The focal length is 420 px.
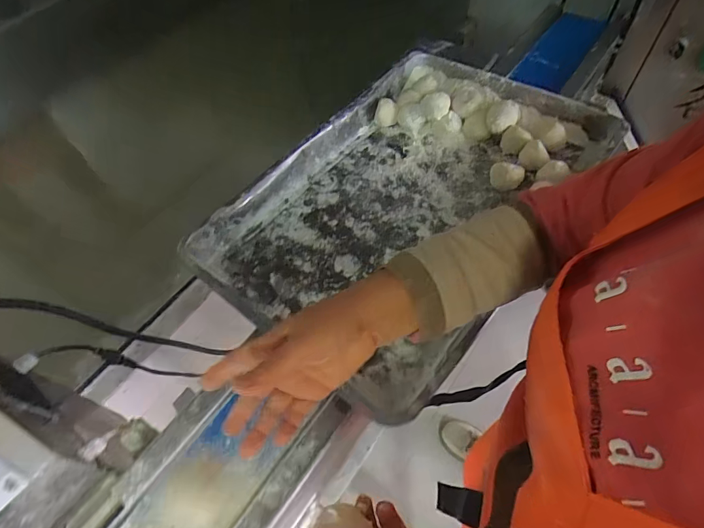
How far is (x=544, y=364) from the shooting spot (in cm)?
28.3

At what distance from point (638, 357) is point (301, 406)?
0.761ft

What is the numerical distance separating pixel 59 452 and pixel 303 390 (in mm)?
298

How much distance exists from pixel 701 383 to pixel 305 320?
234mm

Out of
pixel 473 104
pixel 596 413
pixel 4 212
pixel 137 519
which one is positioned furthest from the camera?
pixel 4 212

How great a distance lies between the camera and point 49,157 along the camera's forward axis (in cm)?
143.8

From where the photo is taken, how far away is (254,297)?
1.891ft

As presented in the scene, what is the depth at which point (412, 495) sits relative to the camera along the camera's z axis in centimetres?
114.7

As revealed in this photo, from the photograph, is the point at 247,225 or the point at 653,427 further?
the point at 247,225

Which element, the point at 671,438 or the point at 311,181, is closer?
the point at 671,438

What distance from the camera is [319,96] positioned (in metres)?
0.99

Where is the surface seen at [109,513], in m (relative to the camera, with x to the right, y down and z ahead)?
(-0.258, 0.265, 0.447)

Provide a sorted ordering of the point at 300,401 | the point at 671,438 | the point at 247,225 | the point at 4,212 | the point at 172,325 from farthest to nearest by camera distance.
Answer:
the point at 4,212 → the point at 172,325 → the point at 247,225 → the point at 300,401 → the point at 671,438

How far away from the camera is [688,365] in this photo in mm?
204

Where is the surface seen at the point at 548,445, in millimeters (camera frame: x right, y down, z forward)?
(117, 108, 249)

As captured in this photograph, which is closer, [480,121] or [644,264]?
[644,264]

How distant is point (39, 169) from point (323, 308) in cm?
156.2

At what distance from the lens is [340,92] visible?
103.0cm

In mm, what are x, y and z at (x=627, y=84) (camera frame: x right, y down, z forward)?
(603, -393, 920)

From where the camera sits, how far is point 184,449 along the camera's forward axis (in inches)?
18.95

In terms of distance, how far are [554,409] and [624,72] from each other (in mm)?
951

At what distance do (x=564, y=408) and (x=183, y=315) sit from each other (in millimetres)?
1052

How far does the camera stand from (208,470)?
0.31 meters
